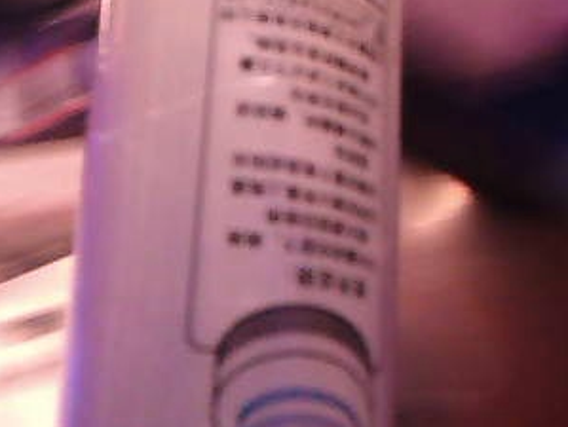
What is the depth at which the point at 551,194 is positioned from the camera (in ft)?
1.038

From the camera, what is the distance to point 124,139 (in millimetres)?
88

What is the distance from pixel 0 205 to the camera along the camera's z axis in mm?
242

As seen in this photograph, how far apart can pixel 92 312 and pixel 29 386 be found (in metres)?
0.151

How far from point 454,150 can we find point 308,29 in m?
0.245

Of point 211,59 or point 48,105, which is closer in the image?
point 211,59

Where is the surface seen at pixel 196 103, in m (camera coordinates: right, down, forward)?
(-0.009, -0.011, 0.087)

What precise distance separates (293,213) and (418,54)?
0.888 feet

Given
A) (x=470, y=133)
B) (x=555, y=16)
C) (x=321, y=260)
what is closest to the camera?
(x=321, y=260)

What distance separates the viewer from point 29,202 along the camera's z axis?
242 mm

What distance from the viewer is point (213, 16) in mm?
89

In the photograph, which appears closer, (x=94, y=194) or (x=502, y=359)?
(x=94, y=194)

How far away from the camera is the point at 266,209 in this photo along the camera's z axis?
8.5 cm

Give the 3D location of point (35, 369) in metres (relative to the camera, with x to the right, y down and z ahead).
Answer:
(-0.064, 0.040, 0.227)

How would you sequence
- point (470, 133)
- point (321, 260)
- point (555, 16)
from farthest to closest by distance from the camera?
point (470, 133)
point (555, 16)
point (321, 260)

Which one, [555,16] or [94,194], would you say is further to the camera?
[555,16]

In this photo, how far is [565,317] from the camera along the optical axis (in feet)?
0.965

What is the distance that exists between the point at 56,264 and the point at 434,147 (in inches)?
6.07

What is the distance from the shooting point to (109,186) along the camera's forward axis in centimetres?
8.7

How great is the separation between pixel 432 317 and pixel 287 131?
0.221m

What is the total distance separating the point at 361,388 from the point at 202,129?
0.098 feet

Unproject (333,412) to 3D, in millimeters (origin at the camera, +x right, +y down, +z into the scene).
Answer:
(5, 19, 83)

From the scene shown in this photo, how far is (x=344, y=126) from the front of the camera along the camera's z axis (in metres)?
0.091
